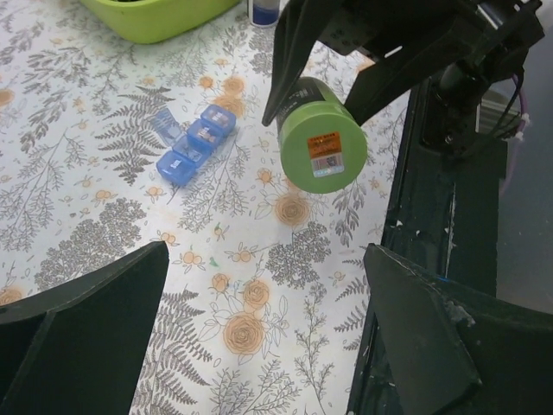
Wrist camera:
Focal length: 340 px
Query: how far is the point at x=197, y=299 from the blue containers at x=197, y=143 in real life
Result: 7.1 inches
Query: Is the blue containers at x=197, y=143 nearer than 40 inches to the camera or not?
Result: Yes
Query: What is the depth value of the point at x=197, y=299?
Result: 13.6 inches
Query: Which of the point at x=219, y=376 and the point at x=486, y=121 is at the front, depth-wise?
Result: The point at x=219, y=376
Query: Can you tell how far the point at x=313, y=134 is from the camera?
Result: 7.3 inches
